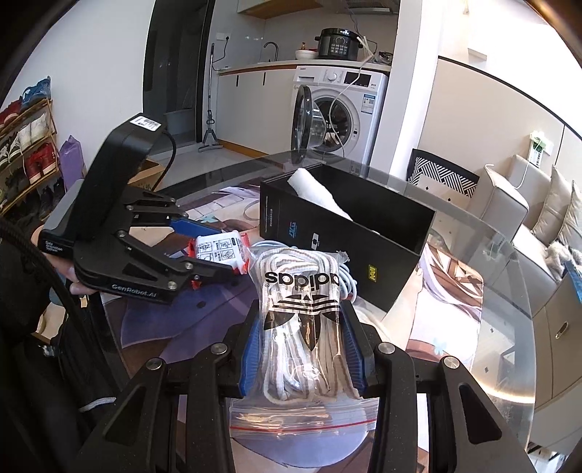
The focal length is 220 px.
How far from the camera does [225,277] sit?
0.647ft

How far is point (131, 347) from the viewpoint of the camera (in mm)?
139

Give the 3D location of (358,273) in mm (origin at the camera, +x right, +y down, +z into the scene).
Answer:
(54, 20, 206)

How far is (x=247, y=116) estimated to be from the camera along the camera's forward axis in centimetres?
170.5

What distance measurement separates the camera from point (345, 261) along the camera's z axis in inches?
8.13

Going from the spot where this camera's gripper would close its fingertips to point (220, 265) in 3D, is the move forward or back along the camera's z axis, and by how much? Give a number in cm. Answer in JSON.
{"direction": "forward", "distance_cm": 6.0}

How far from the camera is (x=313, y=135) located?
3.450 feet

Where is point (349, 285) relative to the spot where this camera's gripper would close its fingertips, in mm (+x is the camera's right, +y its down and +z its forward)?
(37, -10, 48)

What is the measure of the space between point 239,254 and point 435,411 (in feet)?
0.651

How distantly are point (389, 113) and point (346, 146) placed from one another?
0.326 meters

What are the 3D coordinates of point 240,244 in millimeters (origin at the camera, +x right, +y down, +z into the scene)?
(-63, -8, 223)

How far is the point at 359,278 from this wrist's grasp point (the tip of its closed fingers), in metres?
0.097

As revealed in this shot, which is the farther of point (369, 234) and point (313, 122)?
point (313, 122)

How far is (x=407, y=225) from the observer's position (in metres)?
0.265

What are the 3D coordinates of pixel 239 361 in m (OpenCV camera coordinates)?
(-0.023, 0.040, 0.073)

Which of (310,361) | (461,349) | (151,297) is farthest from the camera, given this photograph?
(461,349)

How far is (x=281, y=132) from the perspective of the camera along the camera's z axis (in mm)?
1571

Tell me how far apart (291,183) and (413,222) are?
0.160 m

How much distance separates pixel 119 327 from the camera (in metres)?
0.149

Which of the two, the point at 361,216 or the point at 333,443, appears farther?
the point at 361,216

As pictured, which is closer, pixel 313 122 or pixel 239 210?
pixel 239 210

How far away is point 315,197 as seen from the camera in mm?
241

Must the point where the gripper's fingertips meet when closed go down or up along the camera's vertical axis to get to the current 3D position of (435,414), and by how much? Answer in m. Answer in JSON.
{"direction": "down", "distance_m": 0.022}

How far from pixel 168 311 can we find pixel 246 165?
41.0 cm

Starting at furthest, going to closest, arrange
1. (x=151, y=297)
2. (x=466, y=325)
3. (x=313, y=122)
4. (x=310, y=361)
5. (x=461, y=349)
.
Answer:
(x=313, y=122) > (x=466, y=325) > (x=461, y=349) > (x=151, y=297) > (x=310, y=361)

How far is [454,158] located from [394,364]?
5.587 feet

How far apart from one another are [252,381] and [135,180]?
1.278 meters
